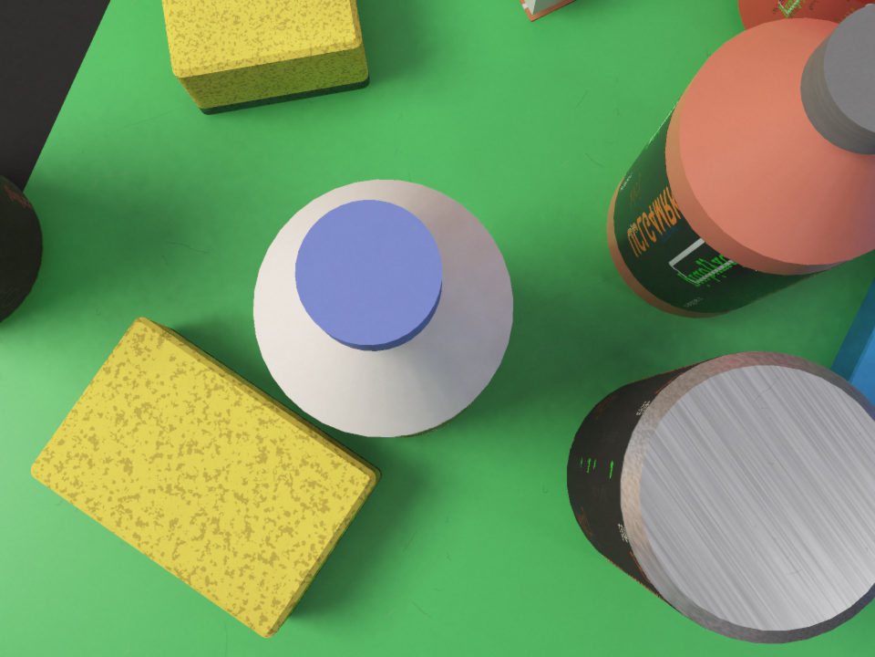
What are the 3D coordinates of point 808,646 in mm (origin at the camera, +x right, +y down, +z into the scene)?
(134, 115, 334)

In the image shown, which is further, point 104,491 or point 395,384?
point 104,491

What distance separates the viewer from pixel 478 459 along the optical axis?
34.2 centimetres

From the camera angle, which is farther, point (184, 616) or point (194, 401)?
point (184, 616)

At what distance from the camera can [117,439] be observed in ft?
1.016

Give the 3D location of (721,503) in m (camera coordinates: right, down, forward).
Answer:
(0.072, 0.044, 0.232)

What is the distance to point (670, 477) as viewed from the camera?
23.3 centimetres

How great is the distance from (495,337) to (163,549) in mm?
148

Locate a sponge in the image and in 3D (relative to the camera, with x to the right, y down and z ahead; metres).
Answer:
(207,474), at (-0.077, 0.049, 0.308)

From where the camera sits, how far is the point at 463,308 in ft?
0.706

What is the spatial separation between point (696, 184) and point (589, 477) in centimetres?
9.7

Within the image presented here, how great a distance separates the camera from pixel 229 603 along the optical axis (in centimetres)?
30.3

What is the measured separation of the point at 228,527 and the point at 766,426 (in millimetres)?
174

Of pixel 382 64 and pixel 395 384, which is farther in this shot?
pixel 382 64

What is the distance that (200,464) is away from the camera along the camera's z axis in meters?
0.309

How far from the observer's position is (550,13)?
36.3 cm

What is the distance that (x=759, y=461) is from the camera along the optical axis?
0.765 feet

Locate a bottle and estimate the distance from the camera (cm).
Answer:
(382, 306), 18.6 cm

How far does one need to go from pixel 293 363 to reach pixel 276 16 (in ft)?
0.504
